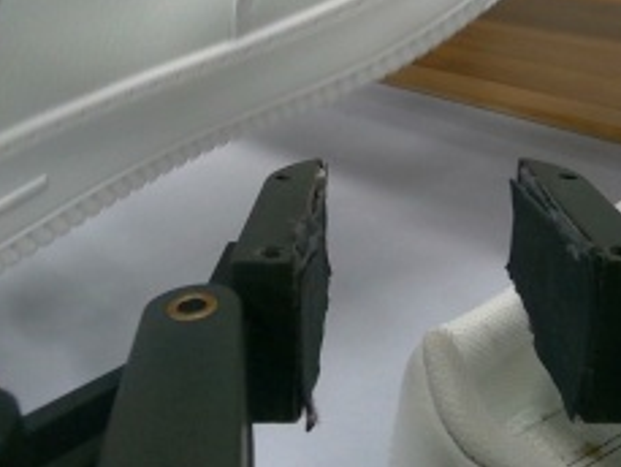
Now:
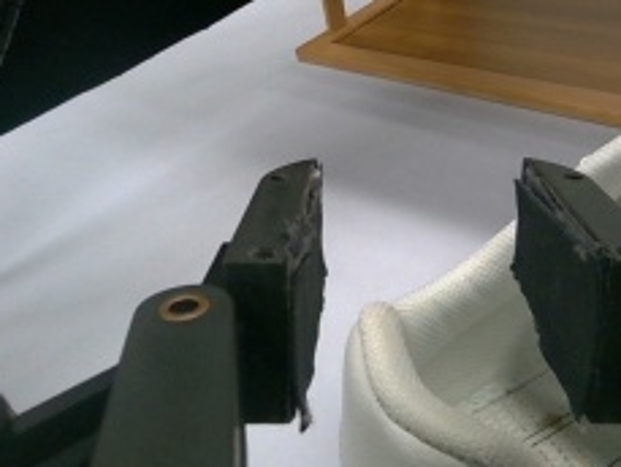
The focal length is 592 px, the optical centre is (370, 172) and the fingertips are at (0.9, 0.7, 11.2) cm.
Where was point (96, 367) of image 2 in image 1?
[105, 367]
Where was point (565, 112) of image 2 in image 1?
[586, 131]
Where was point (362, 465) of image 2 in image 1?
out of view
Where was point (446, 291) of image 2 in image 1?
[495, 316]
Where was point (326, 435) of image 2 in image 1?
[368, 447]
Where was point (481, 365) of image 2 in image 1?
[518, 390]
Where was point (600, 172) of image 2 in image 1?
out of view
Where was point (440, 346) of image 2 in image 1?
[486, 369]
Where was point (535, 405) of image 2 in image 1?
[572, 433]
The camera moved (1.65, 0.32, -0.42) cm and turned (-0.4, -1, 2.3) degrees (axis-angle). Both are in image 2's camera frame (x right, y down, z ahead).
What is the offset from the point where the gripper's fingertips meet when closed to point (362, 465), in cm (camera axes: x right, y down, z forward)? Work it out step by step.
Match in image 1: out of view, so can't triangulate
Depth by eye ≈ 12.0 cm
Right of the camera = (x - centre x) · depth / focal length = (362 - 370) · 12.0 / 592 = -0.2 cm
Down from the camera = (y - centre y) · depth / focal length = (465 - 172) · 12.0 / 592 = 5.9 cm
Offset = (right, down, depth) - fingertips = (-0.2, 5.9, 12.0) - (0.9, 0.7, 11.2) = (-1.1, 5.2, 0.8) cm
If I closed now, would that point be between the fingertips? no
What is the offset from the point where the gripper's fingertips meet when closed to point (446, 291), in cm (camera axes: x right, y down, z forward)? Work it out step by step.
Match in image 1: (495, 316)
Lens distortion: small
Corrected for the turn = (495, 316) rotated by (0.4, 1, -2.3) degrees = (511, 307)
Disparity in x = 511 - 446 = 65 px
Pixels from centre = 511 - 370 = 141 px
Depth = (focal length · move right - pixels from centre · move ahead) / disparity = (592 · 1.65 - 141 · (-0.42)) / 65 = (976.8 - (-59.22)) / 65 = 1036.02 / 65 = 15.9 cm
Right of the camera = (x - centre x) · depth / focal length = (446 - 370) · 15.9 / 592 = 2.0 cm
Down from the camera = (y - centre y) · depth / focal length = (291 - 172) · 15.9 / 592 = 3.2 cm
Offset = (right, down, depth) - fingertips = (2.0, 3.2, 15.9) - (0.9, 0.7, 11.2) = (1.1, 2.5, 4.7) cm
If I closed now, would that point be between the fingertips? no
